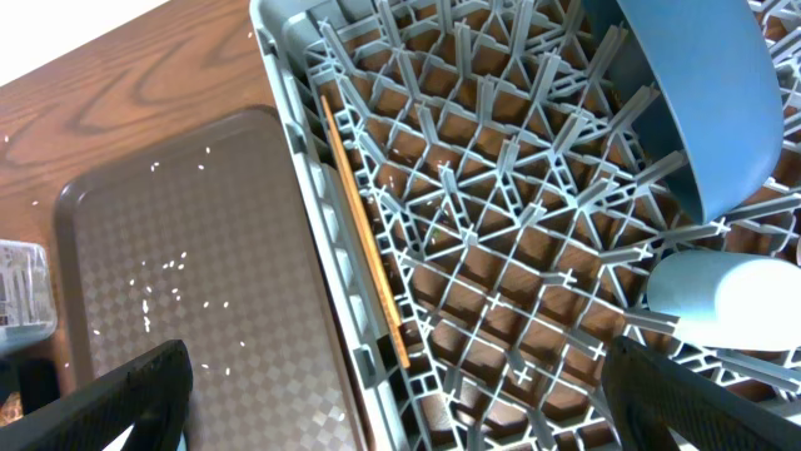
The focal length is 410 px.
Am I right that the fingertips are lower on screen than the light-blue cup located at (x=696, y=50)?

Yes.

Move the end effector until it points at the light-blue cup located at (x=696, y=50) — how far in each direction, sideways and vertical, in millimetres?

I'd say 139 mm right and 66 mm up.

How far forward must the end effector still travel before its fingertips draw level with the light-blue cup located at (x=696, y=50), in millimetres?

It's 133 mm.

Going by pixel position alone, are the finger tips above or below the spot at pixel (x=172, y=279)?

The finger tips appear below the spot at pixel (x=172, y=279) in the photo.

